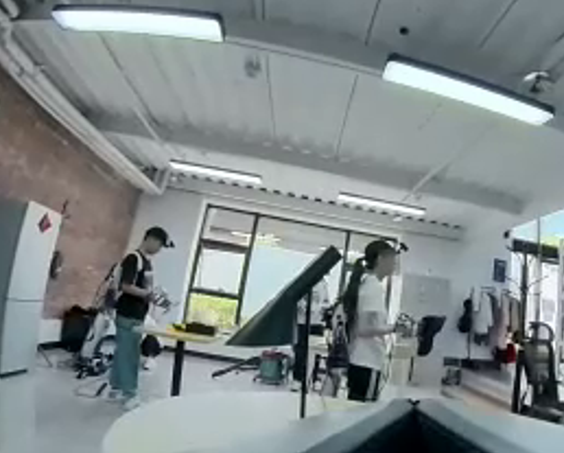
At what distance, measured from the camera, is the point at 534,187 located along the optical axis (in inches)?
119.96

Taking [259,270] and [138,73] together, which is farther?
[259,270]

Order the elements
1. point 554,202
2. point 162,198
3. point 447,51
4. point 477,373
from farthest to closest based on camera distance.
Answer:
point 162,198
point 477,373
point 554,202
point 447,51

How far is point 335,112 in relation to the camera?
288.3 cm

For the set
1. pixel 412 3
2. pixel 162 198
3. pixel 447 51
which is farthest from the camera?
pixel 162 198

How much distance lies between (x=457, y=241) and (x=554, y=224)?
2019mm

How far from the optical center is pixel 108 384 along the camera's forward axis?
291.3cm

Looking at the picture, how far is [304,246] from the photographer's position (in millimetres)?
5302

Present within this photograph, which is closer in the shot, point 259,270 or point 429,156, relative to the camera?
point 429,156

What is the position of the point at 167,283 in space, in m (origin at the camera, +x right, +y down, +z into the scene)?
(-1.801, 0.864, 5.314)

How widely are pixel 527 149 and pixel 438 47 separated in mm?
1536

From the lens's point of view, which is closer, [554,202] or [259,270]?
[554,202]

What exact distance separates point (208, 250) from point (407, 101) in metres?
3.96

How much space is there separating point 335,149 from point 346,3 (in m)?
1.95

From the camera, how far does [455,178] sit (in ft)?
11.29

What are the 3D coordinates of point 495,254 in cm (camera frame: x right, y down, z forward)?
(354.9, 50.0, 475.8)

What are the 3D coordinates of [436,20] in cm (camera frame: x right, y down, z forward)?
(81.6, -122.9, 159.4)

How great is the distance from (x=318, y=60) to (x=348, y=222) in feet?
11.34

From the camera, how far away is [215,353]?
5155 mm

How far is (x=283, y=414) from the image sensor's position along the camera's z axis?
1.06 m

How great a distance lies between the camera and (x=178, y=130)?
3.93 meters

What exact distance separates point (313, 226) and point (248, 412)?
14.302 feet

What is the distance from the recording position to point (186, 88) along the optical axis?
122.01 inches
